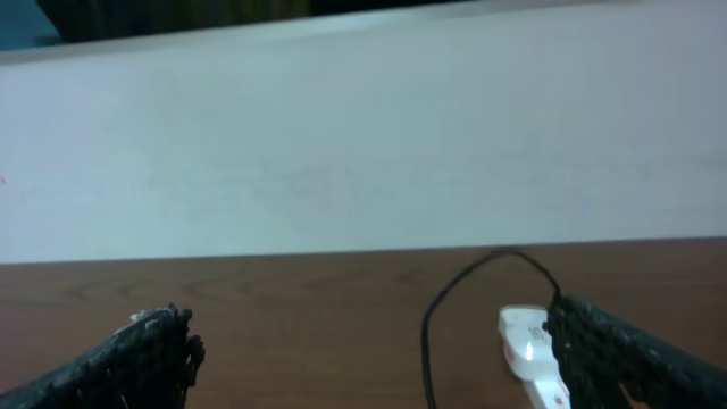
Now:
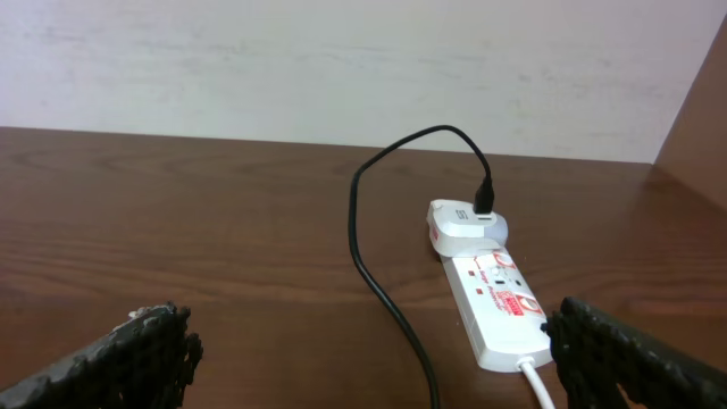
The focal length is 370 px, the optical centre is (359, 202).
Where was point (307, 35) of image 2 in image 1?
[363, 157]
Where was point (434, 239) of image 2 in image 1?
[510, 358]
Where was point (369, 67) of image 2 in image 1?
[423, 177]
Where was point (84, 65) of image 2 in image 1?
[179, 204]
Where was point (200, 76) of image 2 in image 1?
[272, 202]
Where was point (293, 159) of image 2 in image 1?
[359, 270]
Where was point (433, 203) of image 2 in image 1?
[504, 316]
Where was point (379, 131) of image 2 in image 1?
[439, 232]
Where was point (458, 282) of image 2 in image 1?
[543, 408]
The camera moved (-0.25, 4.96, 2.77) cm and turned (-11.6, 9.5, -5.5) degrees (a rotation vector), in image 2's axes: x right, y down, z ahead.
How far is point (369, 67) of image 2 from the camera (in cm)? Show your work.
Match in image 1: (423, 177)
Lens distortion: small
Corrected for the turn = (423, 177) rotated by (11.6, -9.5, 5.5) degrees = (368, 104)
Disparity in y = 104 − 67 = 37 px
Pixels from centre = 104 − 202 = -98 px
Depth = (focal length × move down − pixels from centre × move ahead) ÷ disparity = (370 × 4.96 − (-98) × 2.77) ÷ 37 = (1835.2 − (-271.46)) ÷ 37 = 2106.66 ÷ 37 = 56.9 cm
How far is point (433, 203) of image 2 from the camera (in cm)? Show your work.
Match in image 1: (504, 316)
Lens distortion: small
Corrected for the turn = (504, 316) rotated by (11.6, -9.5, 5.5) degrees = (425, 244)
Disparity in y = 244 − 203 = 41 px
Pixels from centre = 244 − 202 = 42 px
Depth = (focal length × move down − pixels from centre × move ahead) ÷ disparity = (370 × 4.96 − 42 × 2.77) ÷ 41 = (1835.2 − 116.34) ÷ 41 = 1718.86 ÷ 41 = 41.9 cm
